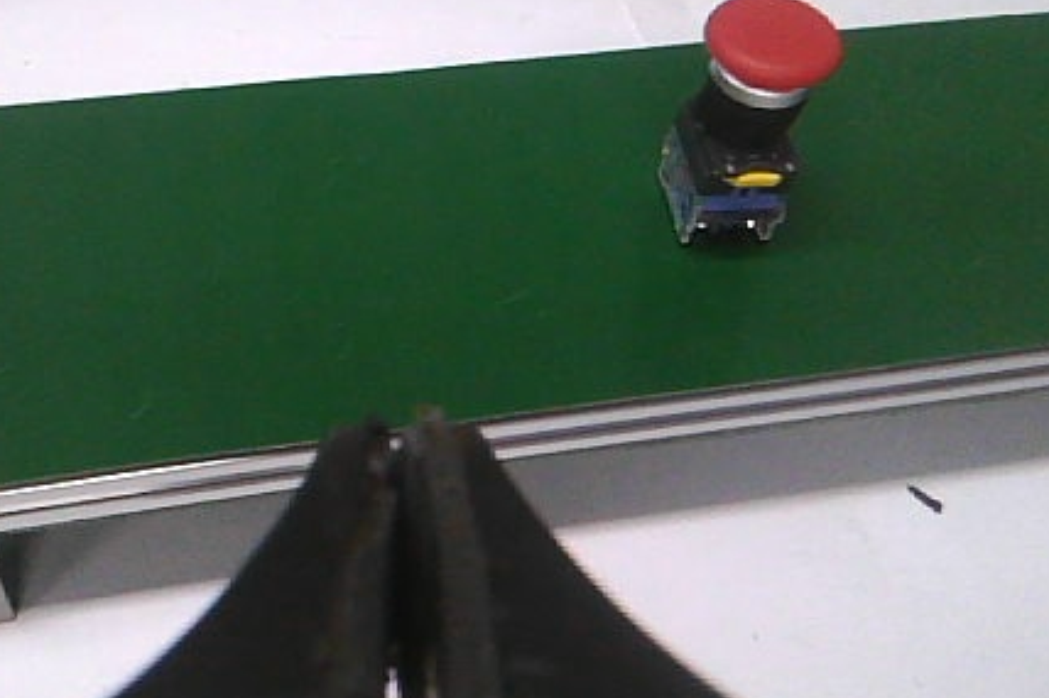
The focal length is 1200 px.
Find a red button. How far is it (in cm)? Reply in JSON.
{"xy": [770, 40], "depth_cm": 33.0}
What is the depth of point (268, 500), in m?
0.386
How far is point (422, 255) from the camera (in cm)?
37.1
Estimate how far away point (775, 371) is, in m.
0.346
